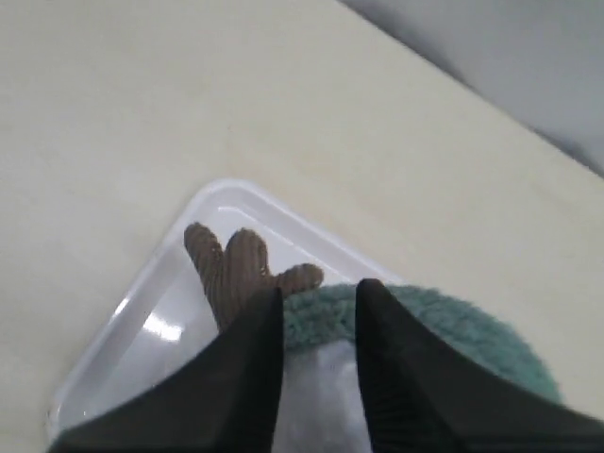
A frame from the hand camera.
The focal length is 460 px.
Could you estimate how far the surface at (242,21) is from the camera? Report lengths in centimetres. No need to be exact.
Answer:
37 cm.
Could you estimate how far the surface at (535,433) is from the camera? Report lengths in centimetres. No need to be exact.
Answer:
5 cm.
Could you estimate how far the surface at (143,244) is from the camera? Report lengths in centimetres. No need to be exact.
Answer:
31 cm.
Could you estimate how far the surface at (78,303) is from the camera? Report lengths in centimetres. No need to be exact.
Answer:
29 cm.
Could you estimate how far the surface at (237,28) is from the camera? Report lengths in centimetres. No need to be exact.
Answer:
36 cm.
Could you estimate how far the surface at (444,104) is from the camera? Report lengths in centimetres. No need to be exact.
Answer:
40 cm.
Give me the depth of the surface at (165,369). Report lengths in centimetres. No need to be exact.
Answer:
29 cm.
